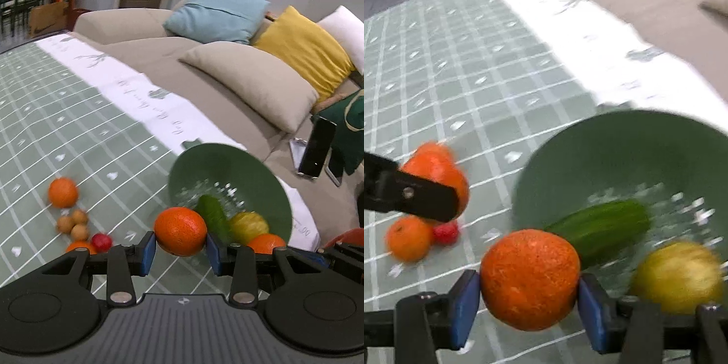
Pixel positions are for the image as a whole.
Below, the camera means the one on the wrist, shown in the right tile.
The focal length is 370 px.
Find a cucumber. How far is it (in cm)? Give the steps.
Location: (604, 224)
Edges: (589, 206), (614, 257)
Size in pixels = sqrt((614 - 589)^2 + (257 - 206)^2) = 57 px
Actual size ≈ 4.1 cm
Depth = focal length * actual size / size in pixels = 370 * 4.1 / 57 = 26.6 cm
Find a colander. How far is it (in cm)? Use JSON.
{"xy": [658, 158], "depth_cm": 32.0}
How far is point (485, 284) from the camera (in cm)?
13.0
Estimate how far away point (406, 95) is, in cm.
54.5
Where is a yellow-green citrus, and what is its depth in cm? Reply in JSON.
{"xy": [678, 278], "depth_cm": 22.0}
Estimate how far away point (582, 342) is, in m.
0.26
